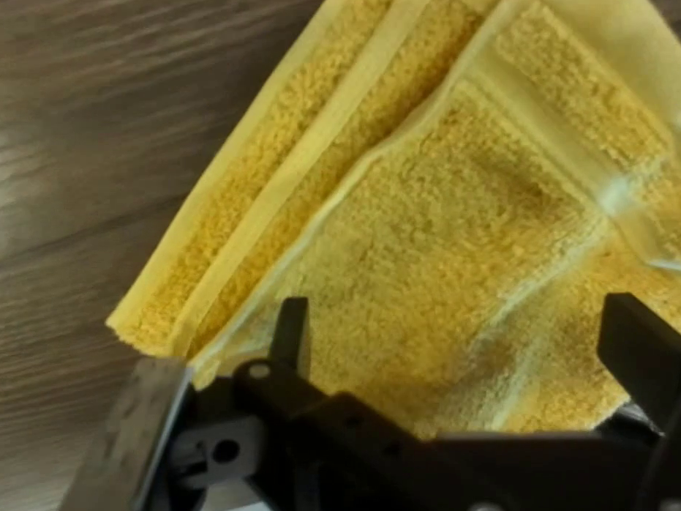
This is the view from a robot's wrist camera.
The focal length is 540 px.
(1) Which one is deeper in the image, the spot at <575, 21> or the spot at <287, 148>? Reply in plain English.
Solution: Comparing the spot at <575, 21> and the spot at <287, 148>, the more distant object is the spot at <287, 148>.
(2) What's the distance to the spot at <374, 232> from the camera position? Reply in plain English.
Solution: The spot at <374, 232> sits 0.159 m from the camera.
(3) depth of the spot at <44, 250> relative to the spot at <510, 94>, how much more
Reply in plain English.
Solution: Behind the spot at <510, 94>, at a greater camera distance, sits the spot at <44, 250>, by 0.042 m.
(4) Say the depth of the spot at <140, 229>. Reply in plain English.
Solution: Along the camera's viewing axis, the spot at <140, 229> is 0.177 m out.
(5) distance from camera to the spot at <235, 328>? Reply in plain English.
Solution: The photo places the spot at <235, 328> at a depth of 0.174 m.
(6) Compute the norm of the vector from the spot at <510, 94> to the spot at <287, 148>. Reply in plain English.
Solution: The real-world distance between the spot at <510, 94> and the spot at <287, 148> is approximately 0.062 m.
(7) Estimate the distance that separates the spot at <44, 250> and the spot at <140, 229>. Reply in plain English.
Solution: The 3D distance between the spot at <44, 250> and the spot at <140, 229> comes to 0.032 m.
